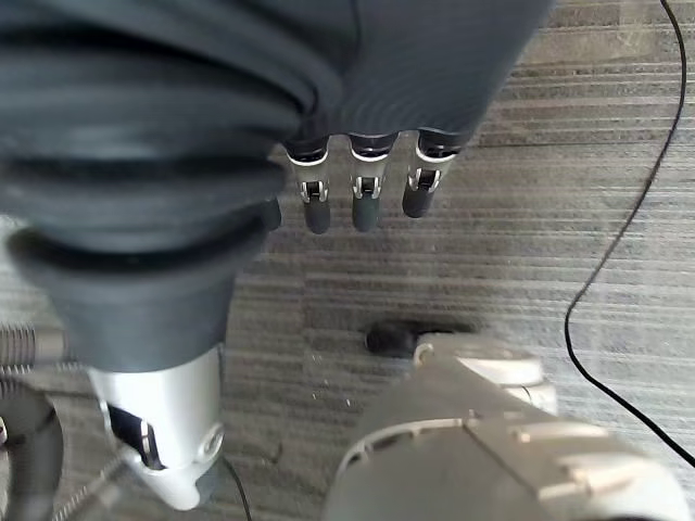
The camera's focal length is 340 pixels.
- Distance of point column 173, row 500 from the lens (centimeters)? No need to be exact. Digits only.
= 12
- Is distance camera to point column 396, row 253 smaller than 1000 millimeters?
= yes
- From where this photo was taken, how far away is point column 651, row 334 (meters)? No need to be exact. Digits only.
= 0.54
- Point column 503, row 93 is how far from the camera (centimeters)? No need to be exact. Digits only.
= 56
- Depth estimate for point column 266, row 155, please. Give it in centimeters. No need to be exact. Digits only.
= 7
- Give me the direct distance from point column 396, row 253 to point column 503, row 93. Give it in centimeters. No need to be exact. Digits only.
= 31
